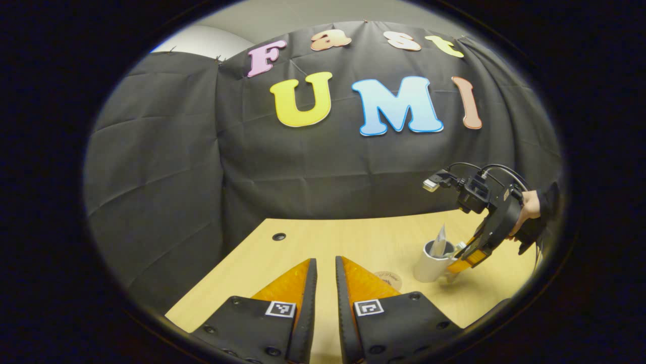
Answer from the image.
Let me know the depth of the point at x=397, y=202.
I'd estimate 0.719 meters.
So which is further, the point at x=212, y=127 or the point at x=233, y=260?
The point at x=212, y=127 is deeper.
How far back from the lens is the point at x=317, y=309?
I'd say 0.277 meters.
Guess how far the point at x=297, y=83 is from the lens.
Maybe 0.664 meters.
From this vantage point, how far off is the point at x=392, y=211?
Roughly 0.735 meters.
How far away does the point at x=398, y=87 sit from the point where this was shot?
It's 0.564 meters away.
